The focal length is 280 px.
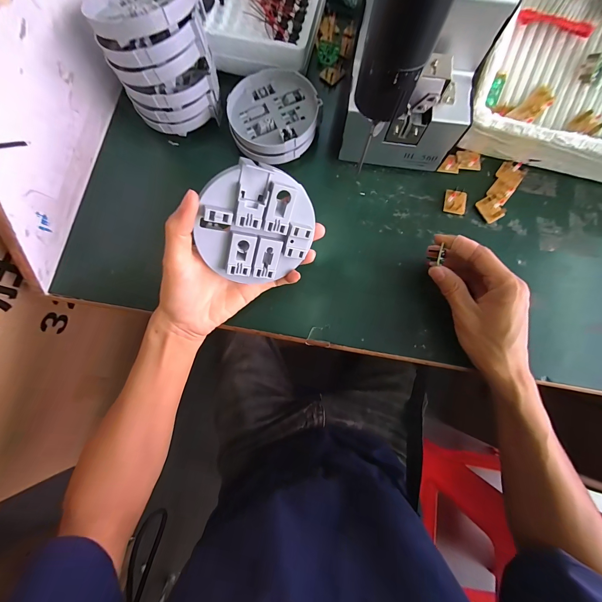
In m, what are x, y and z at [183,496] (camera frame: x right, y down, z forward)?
(-0.367, 0.608, 0.867)

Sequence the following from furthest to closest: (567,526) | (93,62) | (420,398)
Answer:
(420,398) → (93,62) → (567,526)

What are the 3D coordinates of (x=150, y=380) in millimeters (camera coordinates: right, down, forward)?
(-149, 79, 276)

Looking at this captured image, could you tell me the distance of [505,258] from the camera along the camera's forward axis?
332 mm

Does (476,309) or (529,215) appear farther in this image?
(529,215)

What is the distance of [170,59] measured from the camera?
276 mm

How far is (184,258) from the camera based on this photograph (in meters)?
0.230

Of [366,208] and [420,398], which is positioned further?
[420,398]

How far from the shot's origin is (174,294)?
0.244 meters

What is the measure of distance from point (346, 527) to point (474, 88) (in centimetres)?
45.7

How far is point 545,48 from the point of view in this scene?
1.035 feet

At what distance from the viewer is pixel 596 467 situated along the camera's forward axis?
0.618 metres

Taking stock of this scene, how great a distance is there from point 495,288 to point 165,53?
387 millimetres

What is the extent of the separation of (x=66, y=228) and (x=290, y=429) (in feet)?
1.388

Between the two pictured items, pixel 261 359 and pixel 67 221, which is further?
pixel 261 359

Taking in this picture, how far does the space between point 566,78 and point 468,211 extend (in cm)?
17.8

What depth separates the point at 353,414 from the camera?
49.7cm

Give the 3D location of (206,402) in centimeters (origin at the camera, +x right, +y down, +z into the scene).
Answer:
(-32.6, 34.8, 95.7)

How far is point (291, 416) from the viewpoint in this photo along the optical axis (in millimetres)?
483

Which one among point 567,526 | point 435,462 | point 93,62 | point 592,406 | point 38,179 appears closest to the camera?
point 567,526

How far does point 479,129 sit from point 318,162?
0.176 meters

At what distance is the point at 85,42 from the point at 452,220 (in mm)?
463

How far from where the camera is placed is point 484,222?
1.106ft
